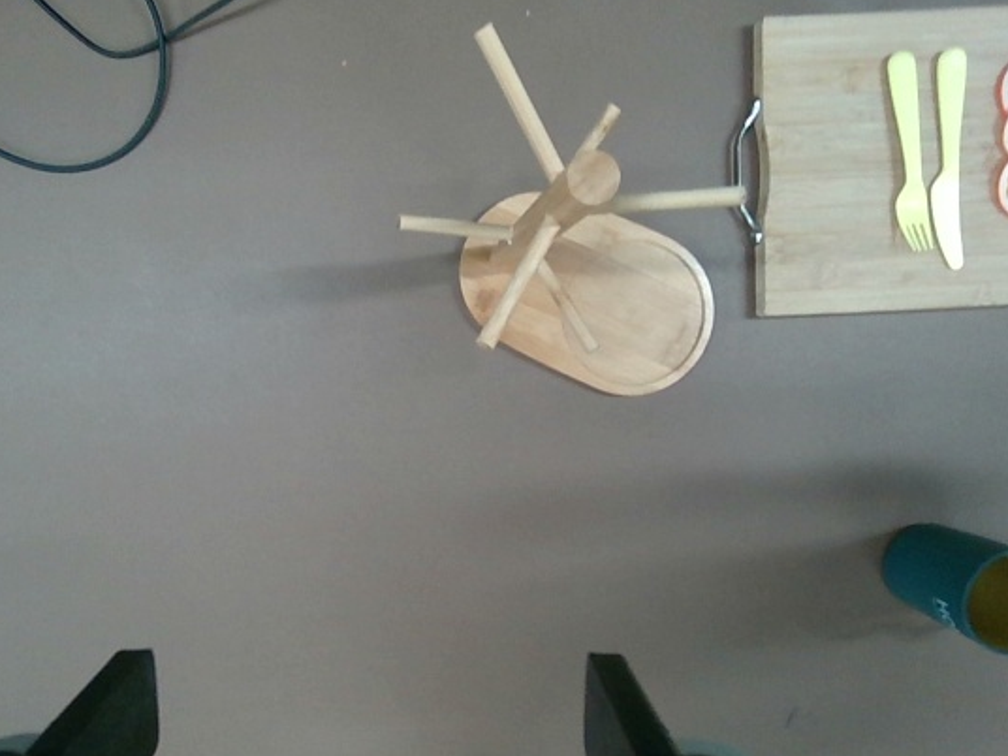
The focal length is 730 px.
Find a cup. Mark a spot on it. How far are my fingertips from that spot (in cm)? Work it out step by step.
Where the fingertips would meet: at (370, 695), depth ~ 16.4 cm
Cup: at (948, 585), depth ~ 56.4 cm
Ahead = object depth - fingertip depth = 56.4 - 16.4 = 40.0 cm
Right of the fingertips ~ 42.7 cm
Down from the fingertips ~ 6.7 cm
Distance = sqrt(ahead**2 + right**2 + down**2) = sqrt(40.0**2 + 42.7**2 + 6.7**2) = 58.9 cm
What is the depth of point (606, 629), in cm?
64.1
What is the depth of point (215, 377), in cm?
61.4
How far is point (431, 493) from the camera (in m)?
0.627
